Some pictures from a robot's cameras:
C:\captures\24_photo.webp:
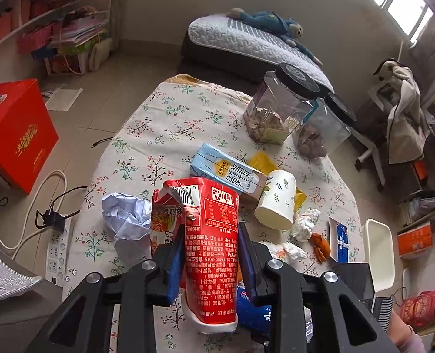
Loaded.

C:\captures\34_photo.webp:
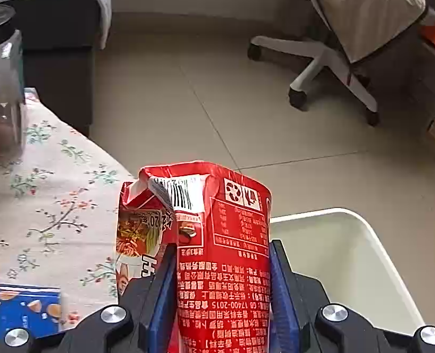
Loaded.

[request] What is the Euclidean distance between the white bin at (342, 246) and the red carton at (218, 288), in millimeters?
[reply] 358
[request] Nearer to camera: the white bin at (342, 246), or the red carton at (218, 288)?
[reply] red carton
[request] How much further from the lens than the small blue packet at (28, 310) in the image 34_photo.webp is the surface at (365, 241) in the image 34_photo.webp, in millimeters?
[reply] 172
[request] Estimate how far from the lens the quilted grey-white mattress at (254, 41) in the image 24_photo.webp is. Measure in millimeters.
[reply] 485
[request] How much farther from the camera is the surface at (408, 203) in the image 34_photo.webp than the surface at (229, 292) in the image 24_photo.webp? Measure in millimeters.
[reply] 785
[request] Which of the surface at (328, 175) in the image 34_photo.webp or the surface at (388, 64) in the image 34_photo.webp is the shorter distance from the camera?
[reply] surface at (328, 175) in the image 34_photo.webp
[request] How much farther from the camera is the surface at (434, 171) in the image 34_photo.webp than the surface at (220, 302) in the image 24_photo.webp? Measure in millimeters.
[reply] 958
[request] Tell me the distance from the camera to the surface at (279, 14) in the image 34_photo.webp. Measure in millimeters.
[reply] 1333
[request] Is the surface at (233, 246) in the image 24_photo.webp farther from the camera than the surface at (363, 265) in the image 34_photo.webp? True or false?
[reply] False.
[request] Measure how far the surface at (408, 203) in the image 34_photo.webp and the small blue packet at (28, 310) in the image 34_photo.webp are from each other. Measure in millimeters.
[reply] 987
